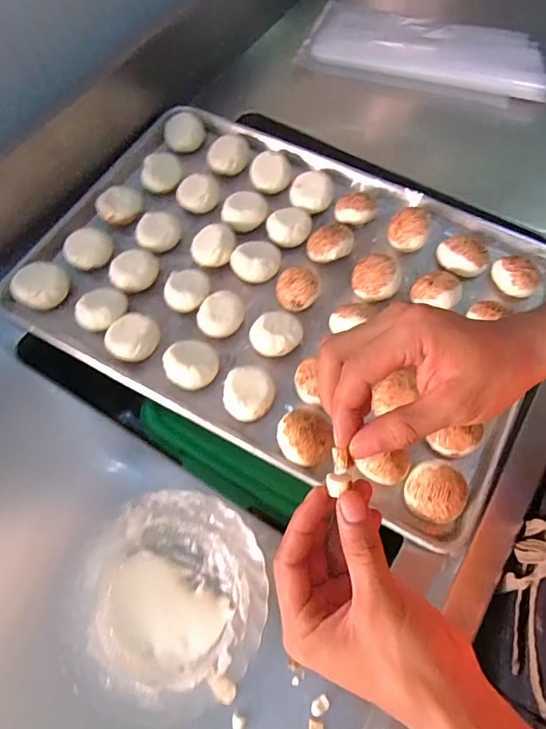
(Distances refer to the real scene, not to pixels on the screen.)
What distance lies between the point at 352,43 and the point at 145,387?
0.68m

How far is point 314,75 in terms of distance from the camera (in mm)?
787

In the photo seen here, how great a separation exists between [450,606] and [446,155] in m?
0.72

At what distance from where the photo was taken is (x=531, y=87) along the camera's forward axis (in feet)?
2.39

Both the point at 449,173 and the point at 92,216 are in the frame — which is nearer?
the point at 92,216

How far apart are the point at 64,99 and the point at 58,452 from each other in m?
0.51

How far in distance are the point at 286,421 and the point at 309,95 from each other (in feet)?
1.96

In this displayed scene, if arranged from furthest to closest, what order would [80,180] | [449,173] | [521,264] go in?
[449,173] → [80,180] → [521,264]

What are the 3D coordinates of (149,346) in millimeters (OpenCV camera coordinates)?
(-138, -20, 545)

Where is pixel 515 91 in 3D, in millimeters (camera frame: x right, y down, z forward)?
(389, -436, 731)

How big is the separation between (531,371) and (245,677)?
37.6 cm

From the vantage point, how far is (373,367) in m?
0.24

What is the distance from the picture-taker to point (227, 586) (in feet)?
1.50

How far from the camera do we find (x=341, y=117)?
0.80 m

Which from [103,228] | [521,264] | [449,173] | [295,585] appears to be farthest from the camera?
[449,173]

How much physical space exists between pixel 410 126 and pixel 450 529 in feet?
2.18

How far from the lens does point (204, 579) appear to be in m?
0.47

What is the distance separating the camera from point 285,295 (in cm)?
56.3

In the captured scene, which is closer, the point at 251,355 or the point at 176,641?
the point at 176,641

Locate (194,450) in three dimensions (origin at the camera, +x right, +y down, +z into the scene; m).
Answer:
(-0.094, 0.104, 0.580)

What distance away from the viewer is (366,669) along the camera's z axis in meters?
0.23

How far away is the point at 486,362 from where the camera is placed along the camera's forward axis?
9.52 inches

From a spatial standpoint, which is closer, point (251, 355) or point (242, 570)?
point (242, 570)
